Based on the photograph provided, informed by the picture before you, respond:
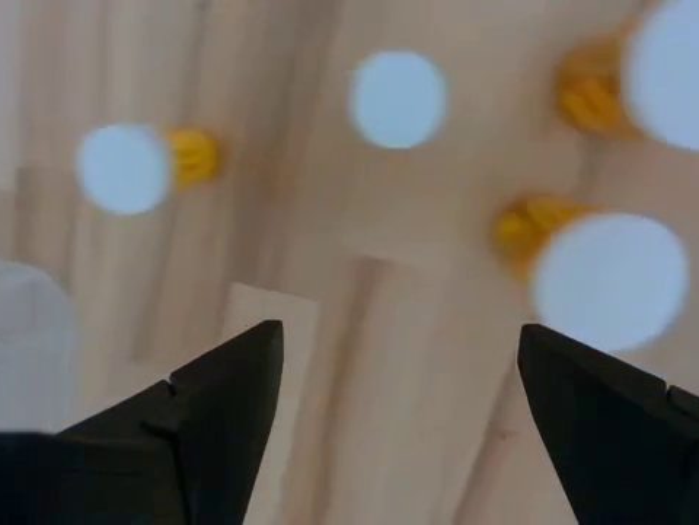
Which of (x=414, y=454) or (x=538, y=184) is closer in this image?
(x=538, y=184)

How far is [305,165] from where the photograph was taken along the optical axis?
0.645ft

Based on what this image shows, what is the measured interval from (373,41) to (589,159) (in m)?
0.10

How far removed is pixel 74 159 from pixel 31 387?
0.374 feet

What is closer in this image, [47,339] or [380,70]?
[380,70]

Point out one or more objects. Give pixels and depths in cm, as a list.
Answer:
- white caps [610, 280]: 13.8 cm

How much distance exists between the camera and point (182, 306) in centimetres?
21.6

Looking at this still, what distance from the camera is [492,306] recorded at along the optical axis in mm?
214

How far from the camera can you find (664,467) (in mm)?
61

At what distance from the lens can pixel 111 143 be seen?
134 mm

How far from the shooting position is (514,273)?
0.687 ft

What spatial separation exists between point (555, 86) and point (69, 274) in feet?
0.73

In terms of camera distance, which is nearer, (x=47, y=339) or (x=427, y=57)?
(x=427, y=57)

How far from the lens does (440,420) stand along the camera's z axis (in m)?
0.23

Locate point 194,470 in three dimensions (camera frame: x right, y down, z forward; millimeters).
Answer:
(-21, 28, 64)

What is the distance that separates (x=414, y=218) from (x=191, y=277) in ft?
0.33

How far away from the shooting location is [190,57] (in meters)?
0.18

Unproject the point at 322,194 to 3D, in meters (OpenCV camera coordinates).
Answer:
(-0.011, -0.029, 0.200)
